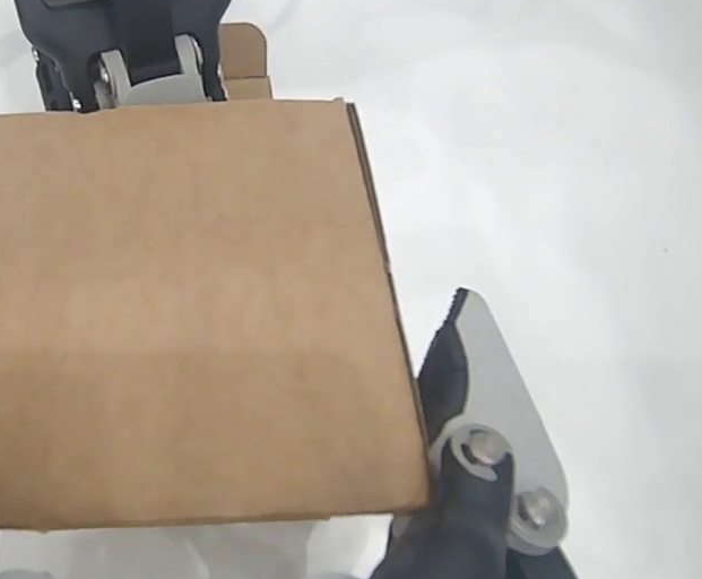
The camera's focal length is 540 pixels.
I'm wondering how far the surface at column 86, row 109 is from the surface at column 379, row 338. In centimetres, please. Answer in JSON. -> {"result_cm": 8.1}
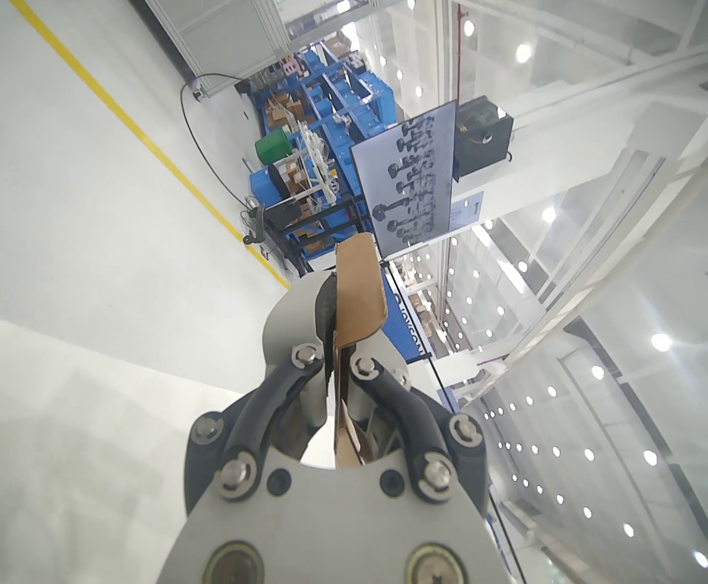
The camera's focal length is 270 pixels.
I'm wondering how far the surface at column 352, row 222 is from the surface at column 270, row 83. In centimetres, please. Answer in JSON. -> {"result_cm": 405.2}
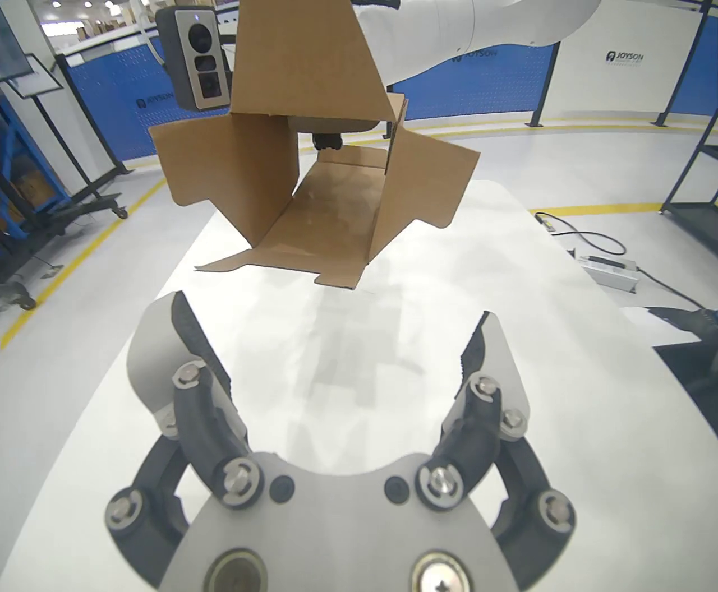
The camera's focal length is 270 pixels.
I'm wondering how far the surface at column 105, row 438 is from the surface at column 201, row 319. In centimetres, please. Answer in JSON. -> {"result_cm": 15.0}
